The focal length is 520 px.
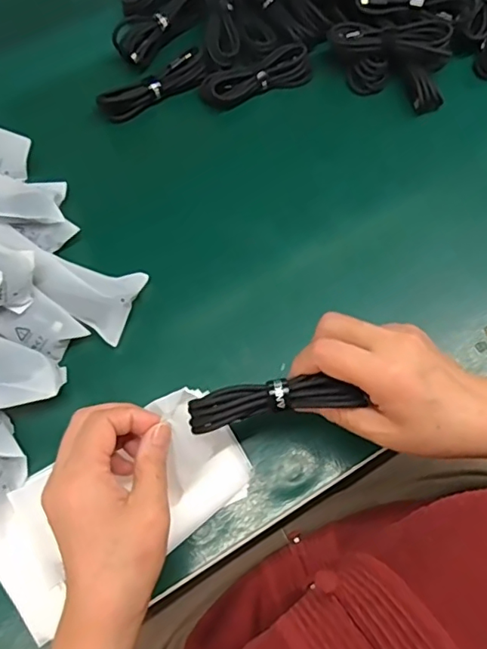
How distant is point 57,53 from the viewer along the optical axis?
523 mm

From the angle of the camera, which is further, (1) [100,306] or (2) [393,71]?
(2) [393,71]

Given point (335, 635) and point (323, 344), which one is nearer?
point (335, 635)

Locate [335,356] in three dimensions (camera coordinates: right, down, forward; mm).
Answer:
(54, 19, 306)

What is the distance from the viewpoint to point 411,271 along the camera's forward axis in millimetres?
803

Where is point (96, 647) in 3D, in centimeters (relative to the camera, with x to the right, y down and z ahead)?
(-7.5, 16.5, 26.9)

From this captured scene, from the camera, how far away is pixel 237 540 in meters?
0.37

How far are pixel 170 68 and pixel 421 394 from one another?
395 millimetres

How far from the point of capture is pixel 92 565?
276mm

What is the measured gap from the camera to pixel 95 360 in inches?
16.67

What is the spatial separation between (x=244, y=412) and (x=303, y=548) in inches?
4.66

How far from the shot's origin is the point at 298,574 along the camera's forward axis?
355mm

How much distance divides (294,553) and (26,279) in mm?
277

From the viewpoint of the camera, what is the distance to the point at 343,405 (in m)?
0.32

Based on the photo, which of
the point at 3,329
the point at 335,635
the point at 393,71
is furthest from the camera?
the point at 393,71

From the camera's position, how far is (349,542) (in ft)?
1.17

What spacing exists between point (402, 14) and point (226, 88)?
18.4cm

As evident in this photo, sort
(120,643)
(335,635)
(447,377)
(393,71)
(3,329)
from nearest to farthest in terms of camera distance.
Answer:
(335,635)
(120,643)
(447,377)
(3,329)
(393,71)

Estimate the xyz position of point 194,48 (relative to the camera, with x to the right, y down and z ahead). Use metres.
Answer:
(-0.047, -0.266, 0.505)

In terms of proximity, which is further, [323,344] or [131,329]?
[131,329]

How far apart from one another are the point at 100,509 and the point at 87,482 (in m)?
0.02

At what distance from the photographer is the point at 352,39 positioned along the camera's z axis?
0.49 m

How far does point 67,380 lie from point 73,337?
0.04 m
